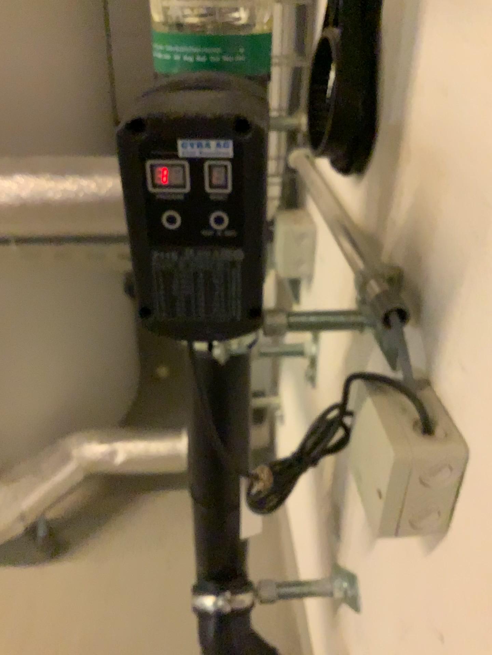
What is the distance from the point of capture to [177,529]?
4.11 feet

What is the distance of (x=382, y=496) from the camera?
0.36 m

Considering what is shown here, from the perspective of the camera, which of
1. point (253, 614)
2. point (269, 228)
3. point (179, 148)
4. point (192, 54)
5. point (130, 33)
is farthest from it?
point (130, 33)

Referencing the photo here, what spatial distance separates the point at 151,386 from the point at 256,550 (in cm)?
69

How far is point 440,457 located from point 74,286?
1039mm

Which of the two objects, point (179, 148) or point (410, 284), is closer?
point (179, 148)

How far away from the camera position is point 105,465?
1.20 m

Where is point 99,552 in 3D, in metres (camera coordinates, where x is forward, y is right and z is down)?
(1.19, -0.31, 0.50)

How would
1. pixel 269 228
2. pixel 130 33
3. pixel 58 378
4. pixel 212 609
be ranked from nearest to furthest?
1. pixel 269 228
2. pixel 212 609
3. pixel 58 378
4. pixel 130 33

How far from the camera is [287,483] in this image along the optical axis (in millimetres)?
453

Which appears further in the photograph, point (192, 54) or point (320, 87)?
point (320, 87)

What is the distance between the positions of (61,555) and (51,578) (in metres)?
0.05

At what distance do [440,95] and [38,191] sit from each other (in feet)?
1.81

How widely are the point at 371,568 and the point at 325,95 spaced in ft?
1.54

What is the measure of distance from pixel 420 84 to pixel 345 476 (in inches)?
16.7

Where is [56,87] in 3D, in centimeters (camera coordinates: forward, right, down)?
(107, -36, -45)

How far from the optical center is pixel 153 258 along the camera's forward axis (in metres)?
0.30

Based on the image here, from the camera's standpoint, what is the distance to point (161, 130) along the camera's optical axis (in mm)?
271

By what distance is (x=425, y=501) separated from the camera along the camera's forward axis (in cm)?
36

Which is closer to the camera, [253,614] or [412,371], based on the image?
[412,371]

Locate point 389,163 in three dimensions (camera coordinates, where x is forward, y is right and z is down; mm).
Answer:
(472, 122, -132)

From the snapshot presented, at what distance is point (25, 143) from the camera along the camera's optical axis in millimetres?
1035

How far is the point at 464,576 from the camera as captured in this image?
1.15 ft
